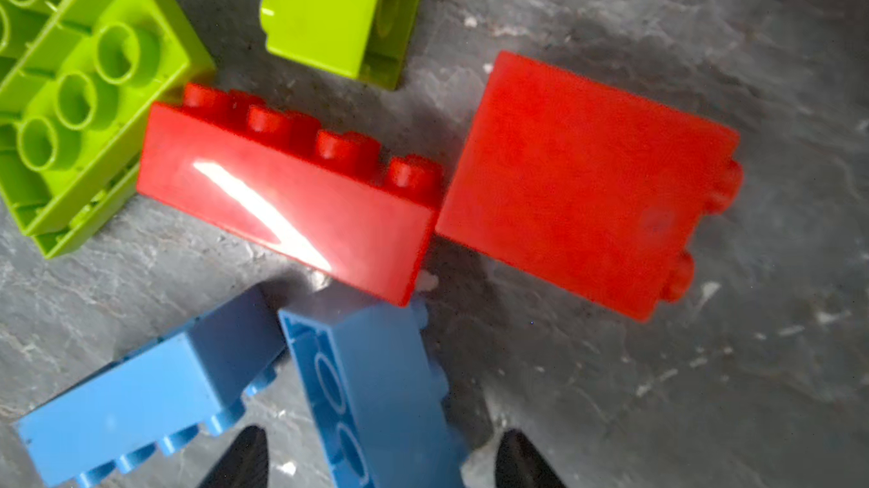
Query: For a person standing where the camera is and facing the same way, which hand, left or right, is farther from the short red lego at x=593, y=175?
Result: Left
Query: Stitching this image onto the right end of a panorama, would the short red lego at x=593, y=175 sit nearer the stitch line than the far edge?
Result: No
